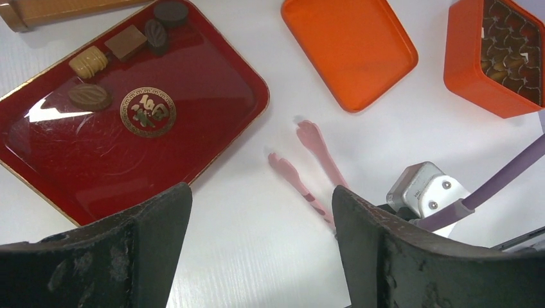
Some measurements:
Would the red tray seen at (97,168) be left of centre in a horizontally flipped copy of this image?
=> no
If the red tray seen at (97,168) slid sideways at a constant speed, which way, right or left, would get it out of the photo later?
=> right
